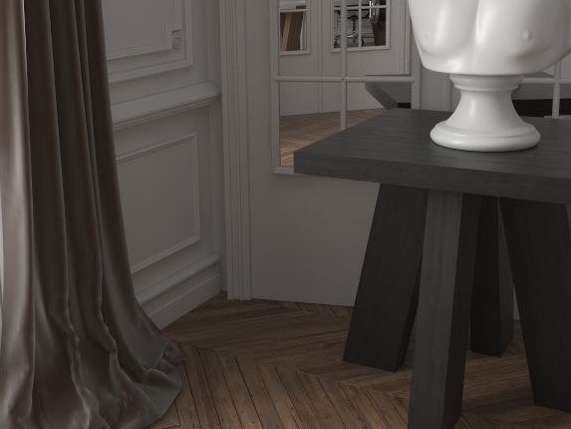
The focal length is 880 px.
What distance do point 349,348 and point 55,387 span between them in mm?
939

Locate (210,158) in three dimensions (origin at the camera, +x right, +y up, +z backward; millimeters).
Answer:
(-281, 212, -3297)

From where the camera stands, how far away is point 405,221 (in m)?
2.63

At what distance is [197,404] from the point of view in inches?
102

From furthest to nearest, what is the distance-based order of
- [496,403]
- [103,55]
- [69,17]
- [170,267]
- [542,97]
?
[170,267]
[542,97]
[496,403]
[103,55]
[69,17]

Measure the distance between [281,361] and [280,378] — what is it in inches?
4.3

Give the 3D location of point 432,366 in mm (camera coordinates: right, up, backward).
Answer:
(384, -395, -2378)

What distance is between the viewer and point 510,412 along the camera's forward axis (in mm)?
2554

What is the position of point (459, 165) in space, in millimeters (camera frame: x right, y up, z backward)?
(425, 122, -2186)

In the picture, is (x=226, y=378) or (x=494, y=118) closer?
(x=494, y=118)

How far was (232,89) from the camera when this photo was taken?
313cm

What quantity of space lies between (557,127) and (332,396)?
103 cm

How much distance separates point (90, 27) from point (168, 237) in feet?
3.05

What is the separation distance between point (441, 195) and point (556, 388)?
0.67 metres

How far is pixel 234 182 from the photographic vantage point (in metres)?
3.23

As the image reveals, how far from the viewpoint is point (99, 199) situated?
246 centimetres

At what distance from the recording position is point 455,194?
232 cm

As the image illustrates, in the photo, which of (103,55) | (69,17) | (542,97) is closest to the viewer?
(69,17)

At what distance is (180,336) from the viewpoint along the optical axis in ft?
9.94

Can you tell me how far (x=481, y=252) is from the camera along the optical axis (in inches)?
108

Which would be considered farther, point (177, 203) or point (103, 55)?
point (177, 203)

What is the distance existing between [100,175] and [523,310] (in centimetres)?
126

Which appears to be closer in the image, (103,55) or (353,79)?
(103,55)
